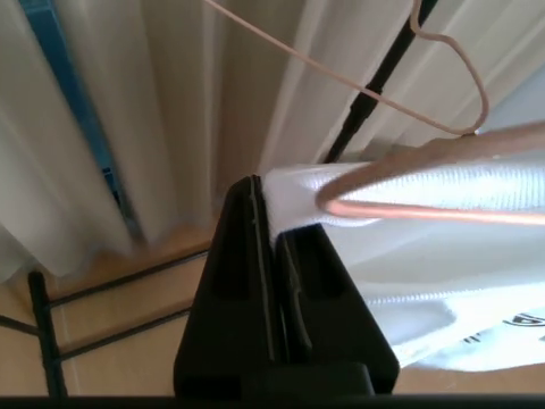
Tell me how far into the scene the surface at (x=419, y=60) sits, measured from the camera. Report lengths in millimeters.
829
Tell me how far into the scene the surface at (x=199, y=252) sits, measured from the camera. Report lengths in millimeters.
1274
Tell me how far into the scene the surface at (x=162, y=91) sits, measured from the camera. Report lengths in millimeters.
706
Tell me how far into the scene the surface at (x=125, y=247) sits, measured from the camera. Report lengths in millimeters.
1169
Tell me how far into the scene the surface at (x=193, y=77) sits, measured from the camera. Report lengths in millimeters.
681
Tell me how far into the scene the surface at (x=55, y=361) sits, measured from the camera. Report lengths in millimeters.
1033
